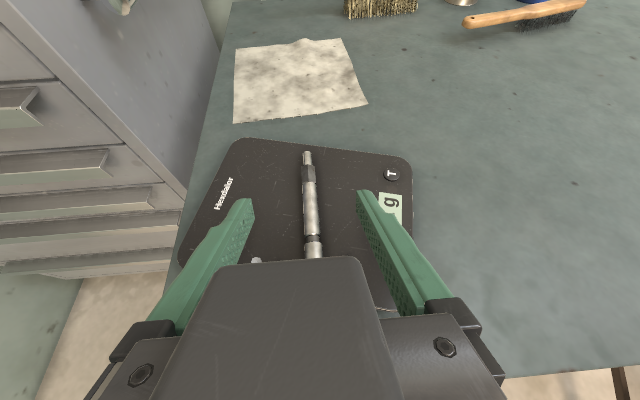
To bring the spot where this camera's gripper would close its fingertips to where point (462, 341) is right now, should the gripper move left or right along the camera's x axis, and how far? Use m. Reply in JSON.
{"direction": "right", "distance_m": 0.044}

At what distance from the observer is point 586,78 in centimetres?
37.2

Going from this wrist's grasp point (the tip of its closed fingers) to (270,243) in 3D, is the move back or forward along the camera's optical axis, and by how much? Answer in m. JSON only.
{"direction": "forward", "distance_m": 0.055}

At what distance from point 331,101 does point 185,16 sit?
385mm

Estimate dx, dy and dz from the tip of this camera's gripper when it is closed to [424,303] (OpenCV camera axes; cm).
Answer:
(4.5, 3.0, -9.3)

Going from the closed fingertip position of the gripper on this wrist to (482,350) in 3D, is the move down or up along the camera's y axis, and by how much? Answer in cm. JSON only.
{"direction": "down", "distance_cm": 3.6}

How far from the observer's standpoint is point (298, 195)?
0.818 feet

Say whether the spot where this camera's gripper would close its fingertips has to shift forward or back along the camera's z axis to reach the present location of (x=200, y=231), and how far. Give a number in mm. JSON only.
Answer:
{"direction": "forward", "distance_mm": 62}

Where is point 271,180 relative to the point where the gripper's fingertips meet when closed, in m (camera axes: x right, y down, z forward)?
(-0.043, -0.025, 0.091)

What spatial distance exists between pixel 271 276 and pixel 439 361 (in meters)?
0.040

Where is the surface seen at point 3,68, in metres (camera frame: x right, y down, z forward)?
(-0.307, -0.128, 0.227)

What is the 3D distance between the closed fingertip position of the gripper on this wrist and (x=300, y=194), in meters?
0.083

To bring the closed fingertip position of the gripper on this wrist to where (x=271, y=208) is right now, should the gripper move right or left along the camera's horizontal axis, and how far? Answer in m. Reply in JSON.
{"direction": "left", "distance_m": 0.039}

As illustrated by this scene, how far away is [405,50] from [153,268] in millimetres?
971

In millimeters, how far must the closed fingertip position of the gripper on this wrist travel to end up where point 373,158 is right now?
138

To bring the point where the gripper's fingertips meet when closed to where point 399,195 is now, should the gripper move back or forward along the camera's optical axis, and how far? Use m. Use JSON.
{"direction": "forward", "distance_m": 0.079}

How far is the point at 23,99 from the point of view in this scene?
0.762 ft

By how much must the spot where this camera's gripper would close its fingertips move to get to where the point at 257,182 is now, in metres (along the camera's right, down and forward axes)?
(-0.058, -0.023, 0.090)

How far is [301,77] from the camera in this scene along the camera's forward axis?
0.383 m

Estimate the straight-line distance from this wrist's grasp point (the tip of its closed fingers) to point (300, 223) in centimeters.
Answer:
6.8
